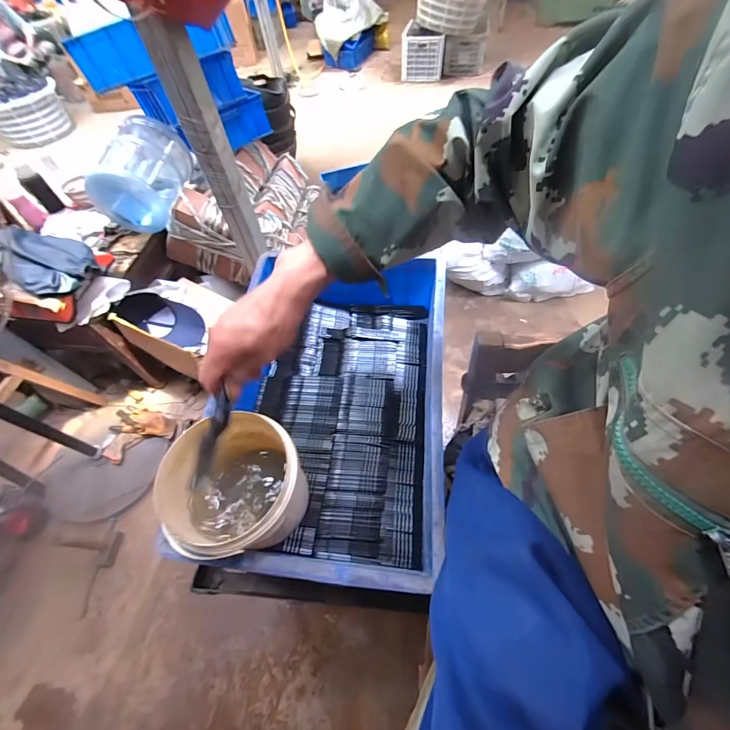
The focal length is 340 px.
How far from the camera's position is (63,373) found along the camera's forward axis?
1.334 meters

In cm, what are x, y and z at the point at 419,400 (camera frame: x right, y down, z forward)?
(9.9, 6.4, 61.7)

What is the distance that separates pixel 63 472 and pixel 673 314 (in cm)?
165.8

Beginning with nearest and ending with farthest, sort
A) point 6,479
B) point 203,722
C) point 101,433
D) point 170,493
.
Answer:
point 170,493 < point 203,722 < point 6,479 < point 101,433

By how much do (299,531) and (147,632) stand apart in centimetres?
97.6

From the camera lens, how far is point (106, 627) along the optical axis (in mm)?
1042

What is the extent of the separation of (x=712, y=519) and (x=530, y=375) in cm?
21.1

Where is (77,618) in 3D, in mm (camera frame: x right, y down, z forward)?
(-899, 795, 1053)

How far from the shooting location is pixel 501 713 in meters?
0.200

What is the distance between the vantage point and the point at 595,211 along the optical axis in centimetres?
19.5

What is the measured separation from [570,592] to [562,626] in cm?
2.4

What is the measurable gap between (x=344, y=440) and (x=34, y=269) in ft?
3.855

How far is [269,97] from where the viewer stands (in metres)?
1.890

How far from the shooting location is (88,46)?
1166 millimetres

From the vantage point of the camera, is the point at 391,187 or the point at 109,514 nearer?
the point at 391,187

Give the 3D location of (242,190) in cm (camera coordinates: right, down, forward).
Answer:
(-40.7, -57.8, 111.2)

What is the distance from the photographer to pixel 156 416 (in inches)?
54.61

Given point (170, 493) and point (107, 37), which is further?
point (107, 37)

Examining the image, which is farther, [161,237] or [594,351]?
[161,237]

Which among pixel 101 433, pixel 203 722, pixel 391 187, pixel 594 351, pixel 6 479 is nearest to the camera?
pixel 391 187

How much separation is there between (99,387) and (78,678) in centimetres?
105.6

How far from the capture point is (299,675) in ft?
3.078

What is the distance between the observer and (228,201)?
3.648 feet
